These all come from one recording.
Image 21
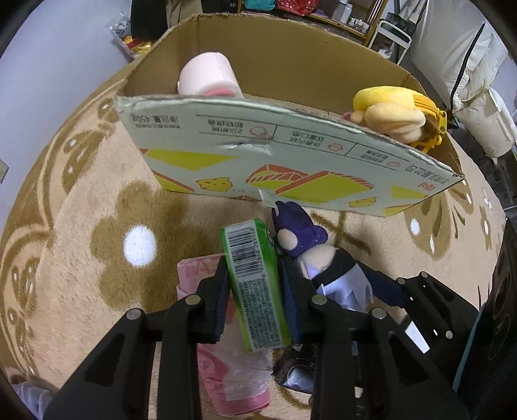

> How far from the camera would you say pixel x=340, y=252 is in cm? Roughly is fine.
approx. 12 centimetres
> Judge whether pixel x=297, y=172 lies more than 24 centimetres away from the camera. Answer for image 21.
no
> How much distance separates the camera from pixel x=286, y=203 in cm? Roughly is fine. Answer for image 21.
approx. 15 centimetres
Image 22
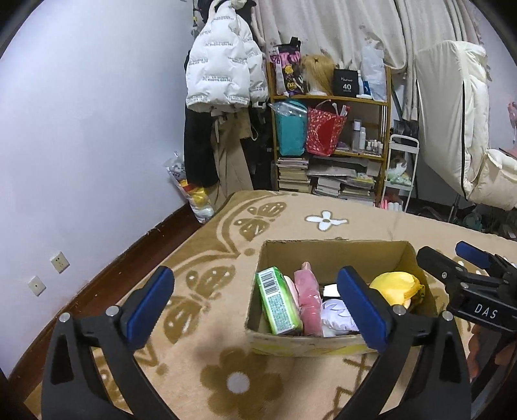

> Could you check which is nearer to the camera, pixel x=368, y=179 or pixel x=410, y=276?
pixel x=410, y=276
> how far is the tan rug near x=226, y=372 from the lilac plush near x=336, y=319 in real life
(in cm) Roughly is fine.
approx. 17 centimetres
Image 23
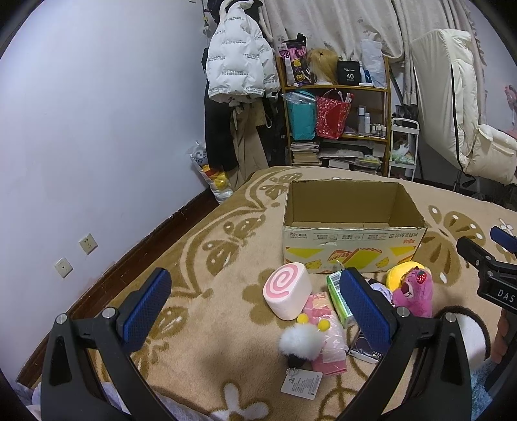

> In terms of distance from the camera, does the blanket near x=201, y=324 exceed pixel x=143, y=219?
no
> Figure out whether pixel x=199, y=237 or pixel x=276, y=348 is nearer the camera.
pixel x=276, y=348
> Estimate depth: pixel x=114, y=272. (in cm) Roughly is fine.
approx. 90 centimetres
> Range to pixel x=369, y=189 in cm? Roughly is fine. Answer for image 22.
approx. 111 centimetres
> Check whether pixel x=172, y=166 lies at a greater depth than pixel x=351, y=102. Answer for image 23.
yes
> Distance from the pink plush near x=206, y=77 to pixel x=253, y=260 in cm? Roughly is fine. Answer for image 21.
approx. 13 centimetres
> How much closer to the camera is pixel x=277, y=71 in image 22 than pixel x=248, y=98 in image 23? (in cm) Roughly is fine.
16 centimetres
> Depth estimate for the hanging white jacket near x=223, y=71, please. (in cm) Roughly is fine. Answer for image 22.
approx. 73 centimetres
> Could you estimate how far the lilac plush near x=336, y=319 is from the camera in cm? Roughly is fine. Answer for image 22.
approx. 22 centimetres
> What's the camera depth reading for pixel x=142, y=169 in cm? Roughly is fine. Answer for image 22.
approx. 100 centimetres
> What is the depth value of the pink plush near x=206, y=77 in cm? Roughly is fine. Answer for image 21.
approx. 12 centimetres
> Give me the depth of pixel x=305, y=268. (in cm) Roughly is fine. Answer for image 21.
approx. 11 centimetres
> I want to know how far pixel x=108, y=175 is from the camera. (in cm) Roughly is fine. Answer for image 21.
approx. 16 centimetres
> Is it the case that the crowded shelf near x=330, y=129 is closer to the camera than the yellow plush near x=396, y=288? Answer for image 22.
no
